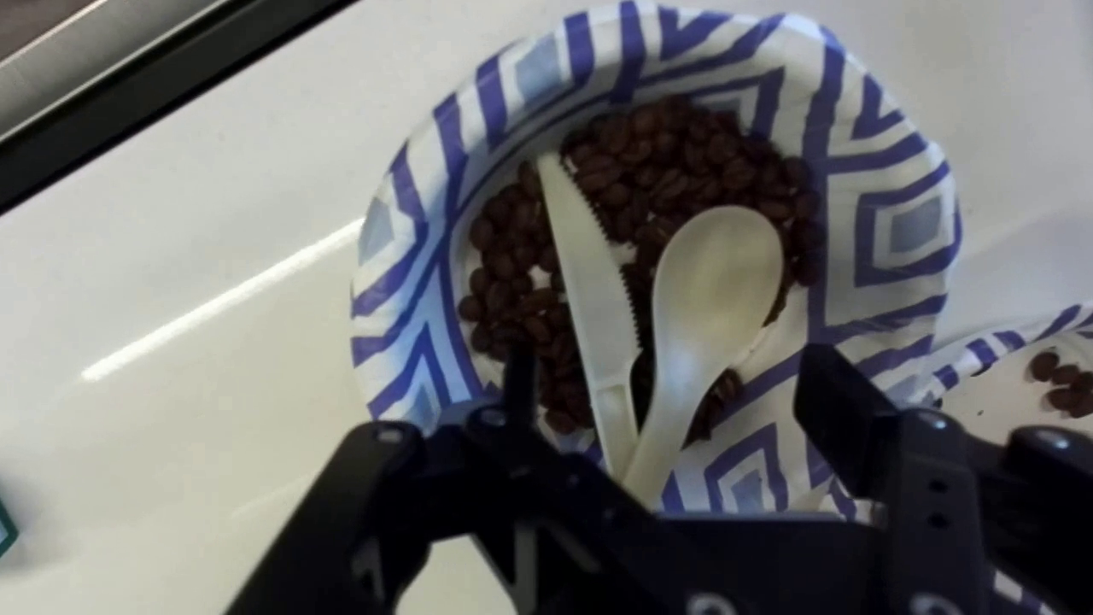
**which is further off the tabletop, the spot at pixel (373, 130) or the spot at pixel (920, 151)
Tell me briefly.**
The spot at pixel (920, 151) is higher.

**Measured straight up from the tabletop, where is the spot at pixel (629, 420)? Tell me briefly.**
Its height is 3.0 cm.

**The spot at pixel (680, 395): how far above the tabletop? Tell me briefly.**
It's 2.9 cm up.

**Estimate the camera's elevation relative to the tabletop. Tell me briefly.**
The camera is at 17.6 cm.

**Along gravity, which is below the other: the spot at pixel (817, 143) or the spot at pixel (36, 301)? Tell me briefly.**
The spot at pixel (36, 301) is lower.

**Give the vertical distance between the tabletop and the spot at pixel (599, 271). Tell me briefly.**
It's 1.6 cm up.

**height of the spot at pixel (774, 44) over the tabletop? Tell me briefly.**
Its height is 3.8 cm.

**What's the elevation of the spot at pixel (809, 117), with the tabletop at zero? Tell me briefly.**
It's 2.8 cm up.

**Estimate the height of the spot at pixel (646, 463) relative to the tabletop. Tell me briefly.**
It's 3.6 cm up.

